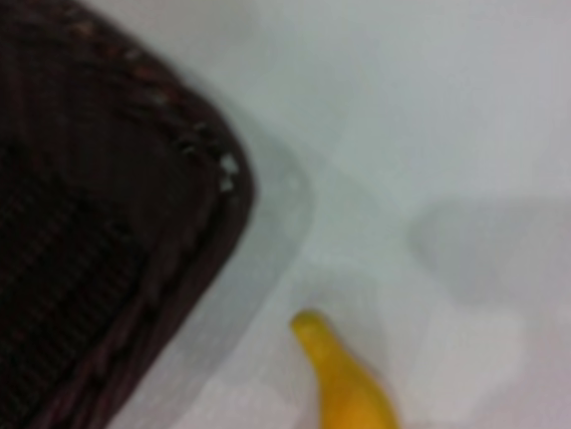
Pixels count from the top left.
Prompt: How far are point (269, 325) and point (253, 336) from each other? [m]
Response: About 0.008 m

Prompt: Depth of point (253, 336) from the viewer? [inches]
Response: About 10.4 in

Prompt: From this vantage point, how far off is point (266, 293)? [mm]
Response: About 270 mm

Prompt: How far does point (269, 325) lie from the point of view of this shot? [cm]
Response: About 26.6 cm

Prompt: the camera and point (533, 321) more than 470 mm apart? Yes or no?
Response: No

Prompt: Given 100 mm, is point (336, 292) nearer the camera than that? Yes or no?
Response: No

